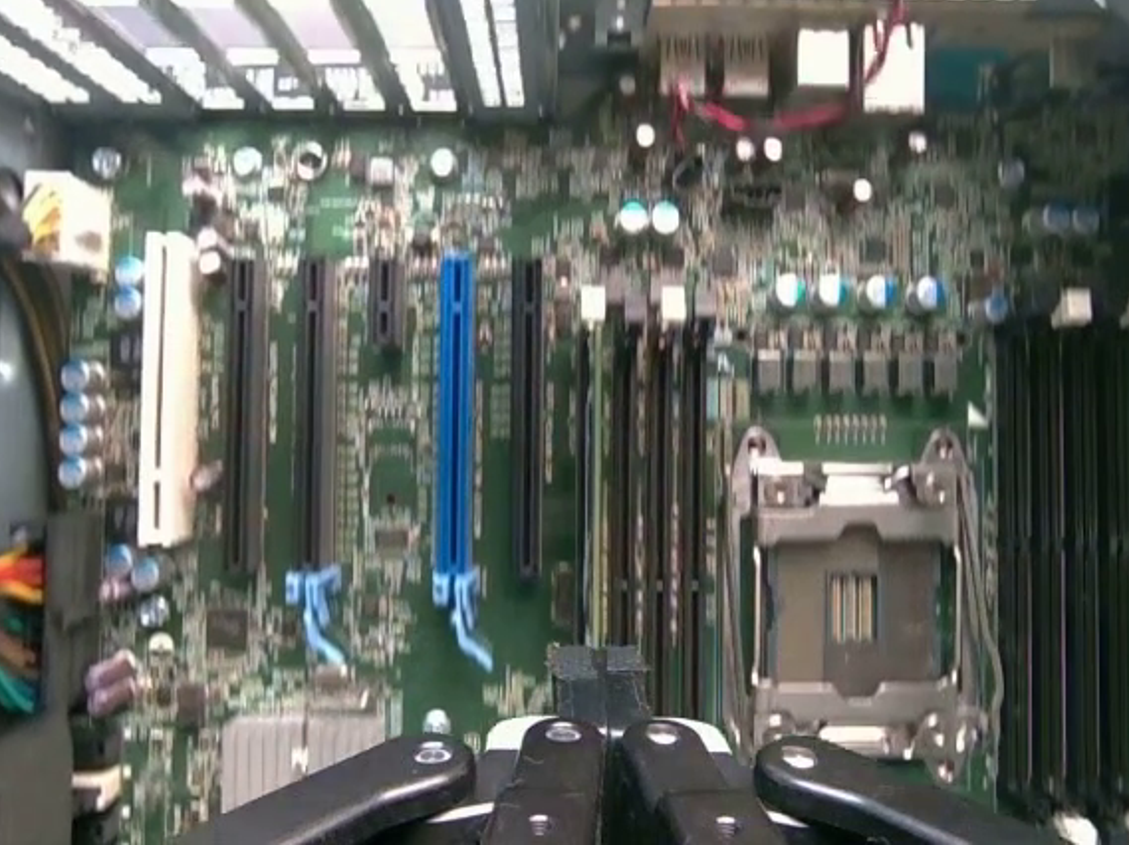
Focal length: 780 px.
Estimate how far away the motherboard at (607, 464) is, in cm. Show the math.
Real size ≈ 26.3 cm
Edge pixels: (106, 487), (996, 447)
Apparent size = sqrt((996 - 106)^2 + (487 - 447)^2) = 891 px
Distance from the camera = focal length * real size / apparent size = 780 * 26.3 / 891 = 23.0 cm
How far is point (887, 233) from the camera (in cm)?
23.3
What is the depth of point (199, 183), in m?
0.221
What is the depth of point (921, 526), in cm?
22.2
